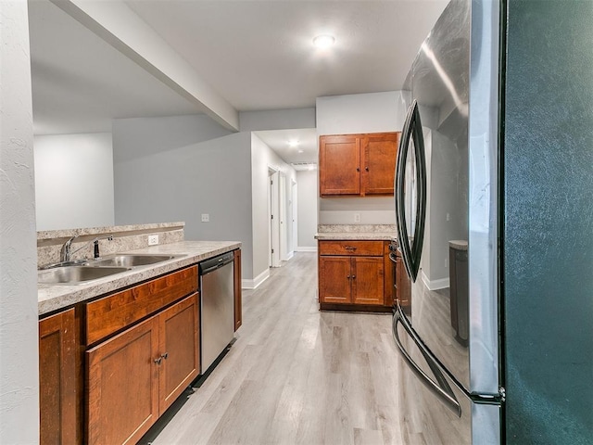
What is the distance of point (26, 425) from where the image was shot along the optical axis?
2.48 feet

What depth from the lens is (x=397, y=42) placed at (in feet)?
8.84

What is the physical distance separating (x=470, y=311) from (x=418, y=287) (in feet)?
1.09

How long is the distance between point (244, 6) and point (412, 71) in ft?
5.39

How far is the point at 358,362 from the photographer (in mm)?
2352

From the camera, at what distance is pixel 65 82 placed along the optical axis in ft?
11.6

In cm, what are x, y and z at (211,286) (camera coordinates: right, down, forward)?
(-60, 45, 216)

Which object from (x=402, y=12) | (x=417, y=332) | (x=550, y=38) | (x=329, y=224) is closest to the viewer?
(x=550, y=38)

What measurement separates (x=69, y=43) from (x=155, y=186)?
2.33 meters

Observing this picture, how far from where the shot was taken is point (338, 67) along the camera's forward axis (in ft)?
10.3

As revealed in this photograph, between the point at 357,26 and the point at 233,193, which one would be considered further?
the point at 233,193

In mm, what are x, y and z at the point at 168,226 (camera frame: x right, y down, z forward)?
(-1145, 37, 2738)

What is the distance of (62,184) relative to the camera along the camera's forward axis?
19.3 ft

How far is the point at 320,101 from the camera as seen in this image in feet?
13.0

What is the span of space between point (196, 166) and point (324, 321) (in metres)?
2.99

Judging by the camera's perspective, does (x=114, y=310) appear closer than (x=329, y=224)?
Yes

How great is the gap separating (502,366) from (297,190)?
8.30m

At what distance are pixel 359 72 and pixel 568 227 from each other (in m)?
3.03

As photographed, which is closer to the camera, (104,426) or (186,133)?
(104,426)

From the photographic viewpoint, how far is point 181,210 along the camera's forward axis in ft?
15.6

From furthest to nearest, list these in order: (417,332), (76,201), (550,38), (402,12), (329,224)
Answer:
1. (76,201)
2. (329,224)
3. (402,12)
4. (417,332)
5. (550,38)

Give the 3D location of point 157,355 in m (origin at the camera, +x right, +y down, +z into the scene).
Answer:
(-0.70, 0.67, 1.54)

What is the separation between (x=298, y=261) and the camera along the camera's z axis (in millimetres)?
7051
